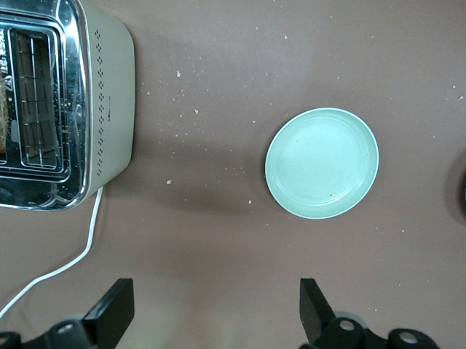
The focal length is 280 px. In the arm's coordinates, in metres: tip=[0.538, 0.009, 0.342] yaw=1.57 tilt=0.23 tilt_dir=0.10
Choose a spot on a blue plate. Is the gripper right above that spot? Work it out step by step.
Blue plate: at (322, 155)
Where the gripper would land: (224, 151)
Offset right in the picture ≈ 0.173 m
Offset up in the picture ≈ -0.011 m
Picture right, in the arm's axes = (cos(yaw), sin(yaw)) = (cos(1.57), sin(1.57)) = (0.001, 1.000)
Picture up, in the arm's axes = (-sin(yaw), cos(yaw)) = (-1.000, 0.001)
Move = offset right × picture right + offset up × picture up = 0.173 × (0.001, 1.000) + (-0.011) × (-1.000, 0.001) = (0.011, 0.173) m
New position = tip + move = (0.538, 0.009) + (0.011, 0.173) = (0.549, 0.182) m
Distance to move = √(0.011² + 0.173²) = 0.173 m
Lined up (within 0.02 m)? 0.173 ≥ 0.02, so no
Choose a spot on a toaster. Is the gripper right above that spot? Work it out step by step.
Toaster: at (67, 54)
Where the gripper would land: (224, 151)
Offset right in the picture ≈ -0.148 m
Offset up in the picture ≈ 0.143 m
Picture right, in the arm's axes = (cos(yaw), sin(yaw)) = (cos(1.57), sin(1.57)) = (0.001, 1.000)
Picture up, in the arm's axes = (-sin(yaw), cos(yaw)) = (-1.000, 0.001)
Move = offset right × picture right + offset up × picture up = -0.148 × (0.001, 1.000) + 0.143 × (-1.000, 0.001) = (-0.143, -0.148) m
New position = tip + move = (0.538, 0.009) + (-0.143, -0.148) = (0.395, -0.139) m
Distance to move = √((-0.143)² + (-0.148)²) = 0.206 m
Lined up (within 0.02 m)? 0.206 ≥ 0.02, so no
